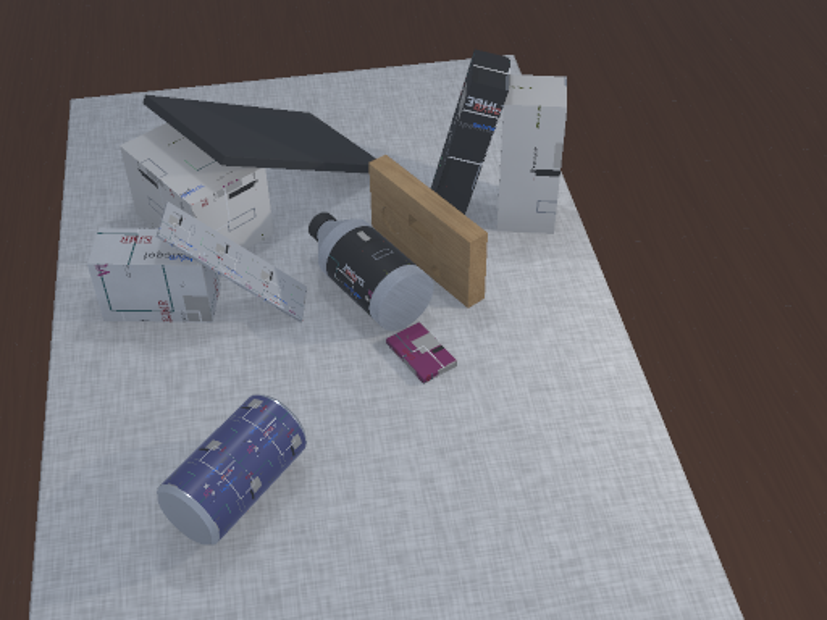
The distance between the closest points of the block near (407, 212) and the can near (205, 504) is 24 centimeters.
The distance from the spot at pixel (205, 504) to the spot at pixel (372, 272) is 29 centimeters.
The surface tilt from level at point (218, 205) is 90°.
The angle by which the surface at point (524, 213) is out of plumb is 0°.
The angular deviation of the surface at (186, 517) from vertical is 0°.
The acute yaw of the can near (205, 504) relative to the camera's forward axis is 35°.
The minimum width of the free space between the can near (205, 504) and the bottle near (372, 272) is 15 centimeters.
